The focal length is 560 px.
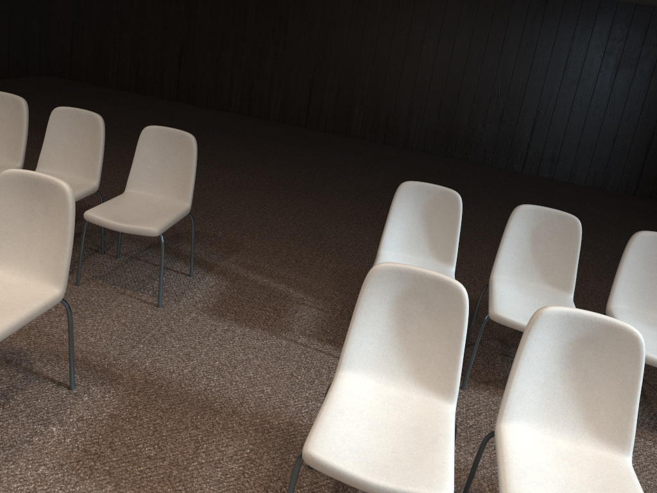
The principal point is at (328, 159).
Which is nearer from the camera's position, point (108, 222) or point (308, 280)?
point (108, 222)

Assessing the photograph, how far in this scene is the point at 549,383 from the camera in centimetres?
191

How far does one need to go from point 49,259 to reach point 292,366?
49.3 inches

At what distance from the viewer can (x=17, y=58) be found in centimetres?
864

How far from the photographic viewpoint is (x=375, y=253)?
434 cm

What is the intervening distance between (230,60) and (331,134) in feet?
6.30

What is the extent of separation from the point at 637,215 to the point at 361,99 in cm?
387

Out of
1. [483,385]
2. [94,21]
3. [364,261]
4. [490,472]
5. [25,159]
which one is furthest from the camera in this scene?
[94,21]

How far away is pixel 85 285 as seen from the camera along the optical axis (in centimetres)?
322

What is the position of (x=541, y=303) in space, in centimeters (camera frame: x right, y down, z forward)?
(110, 74, 290)

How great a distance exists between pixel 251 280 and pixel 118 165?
96.7 inches

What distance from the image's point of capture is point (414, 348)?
2.02m

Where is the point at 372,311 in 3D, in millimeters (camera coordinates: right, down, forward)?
(158, 548, 2026)

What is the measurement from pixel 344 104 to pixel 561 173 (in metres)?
3.21

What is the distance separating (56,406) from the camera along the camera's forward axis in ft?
7.53

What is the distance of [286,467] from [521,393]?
95 centimetres

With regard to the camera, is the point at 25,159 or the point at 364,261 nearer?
the point at 364,261

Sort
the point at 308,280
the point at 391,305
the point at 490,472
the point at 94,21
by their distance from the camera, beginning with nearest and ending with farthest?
1. the point at 391,305
2. the point at 490,472
3. the point at 308,280
4. the point at 94,21

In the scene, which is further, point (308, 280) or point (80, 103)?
point (80, 103)

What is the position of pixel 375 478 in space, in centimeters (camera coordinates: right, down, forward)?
(13, 91, 160)

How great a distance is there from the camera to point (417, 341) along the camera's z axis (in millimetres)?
2021

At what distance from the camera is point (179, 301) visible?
3.22 metres

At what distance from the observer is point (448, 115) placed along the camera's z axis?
8.01m
